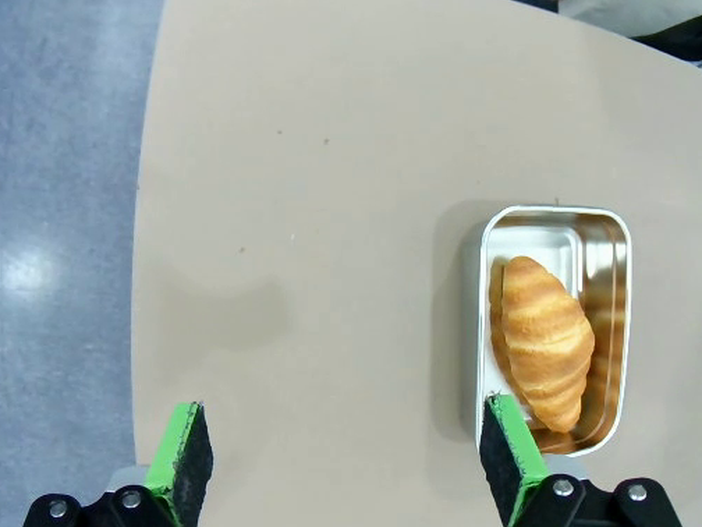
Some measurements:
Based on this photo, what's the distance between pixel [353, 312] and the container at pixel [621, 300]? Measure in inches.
About 8.2 in
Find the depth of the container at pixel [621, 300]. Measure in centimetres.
About 35.5 cm
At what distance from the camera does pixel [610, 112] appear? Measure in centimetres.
About 39.0 cm
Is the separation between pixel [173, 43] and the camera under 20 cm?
Nope
